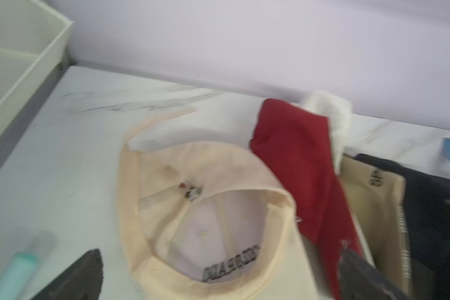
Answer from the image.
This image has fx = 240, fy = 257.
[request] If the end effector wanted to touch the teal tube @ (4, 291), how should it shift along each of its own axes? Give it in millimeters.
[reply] The gripper should go 213 mm to the left, 147 mm down and 77 mm forward.
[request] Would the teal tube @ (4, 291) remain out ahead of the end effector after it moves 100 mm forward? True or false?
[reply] False
